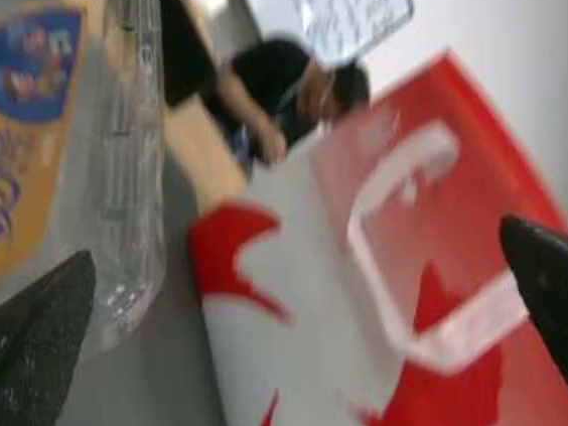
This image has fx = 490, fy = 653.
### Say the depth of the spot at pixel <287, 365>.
about 39.0 cm

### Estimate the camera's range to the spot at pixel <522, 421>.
about 32.5 cm

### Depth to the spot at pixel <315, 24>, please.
about 288.7 cm

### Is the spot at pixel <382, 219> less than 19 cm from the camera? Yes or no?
no

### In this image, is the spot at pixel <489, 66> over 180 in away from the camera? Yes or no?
no

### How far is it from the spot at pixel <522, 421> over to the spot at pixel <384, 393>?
about 8.8 cm

